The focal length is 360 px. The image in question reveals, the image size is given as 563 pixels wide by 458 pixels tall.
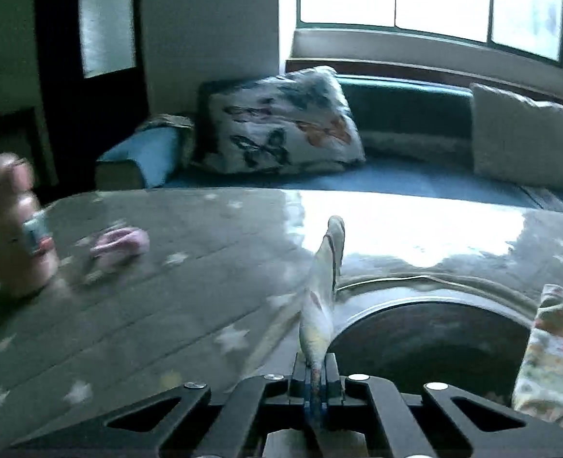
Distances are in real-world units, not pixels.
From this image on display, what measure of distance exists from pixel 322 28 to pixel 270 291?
239.5 centimetres

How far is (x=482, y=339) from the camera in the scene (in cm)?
25.7

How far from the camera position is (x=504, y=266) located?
0.342 meters

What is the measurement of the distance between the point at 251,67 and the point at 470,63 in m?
1.532

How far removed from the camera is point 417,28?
219.3 centimetres

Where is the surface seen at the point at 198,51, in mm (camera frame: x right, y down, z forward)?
(-476, -993, 1791)

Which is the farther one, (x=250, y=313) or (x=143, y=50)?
(x=143, y=50)

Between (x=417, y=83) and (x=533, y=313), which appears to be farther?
(x=417, y=83)

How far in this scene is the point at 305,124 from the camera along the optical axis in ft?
4.964

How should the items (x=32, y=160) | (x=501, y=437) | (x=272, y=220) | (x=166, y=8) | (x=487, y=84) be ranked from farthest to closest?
(x=32, y=160), (x=487, y=84), (x=166, y=8), (x=272, y=220), (x=501, y=437)

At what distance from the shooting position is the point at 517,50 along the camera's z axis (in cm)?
204.8

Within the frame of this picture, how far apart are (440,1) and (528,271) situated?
2.590 m

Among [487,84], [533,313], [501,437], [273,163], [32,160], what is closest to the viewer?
[501,437]

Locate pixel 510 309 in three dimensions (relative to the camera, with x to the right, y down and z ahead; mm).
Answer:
(216, 71, 284)

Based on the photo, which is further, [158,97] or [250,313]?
[158,97]

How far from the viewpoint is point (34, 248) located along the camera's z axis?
1.057 feet

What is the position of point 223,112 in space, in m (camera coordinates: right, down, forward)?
(-0.270, -0.532, 1.571)

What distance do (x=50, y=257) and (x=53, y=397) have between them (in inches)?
7.46

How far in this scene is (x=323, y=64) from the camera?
2015 mm

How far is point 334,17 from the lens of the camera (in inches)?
89.30

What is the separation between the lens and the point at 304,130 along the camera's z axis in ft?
4.929

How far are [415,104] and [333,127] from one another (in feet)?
1.532

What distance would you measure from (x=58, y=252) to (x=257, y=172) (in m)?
1.118
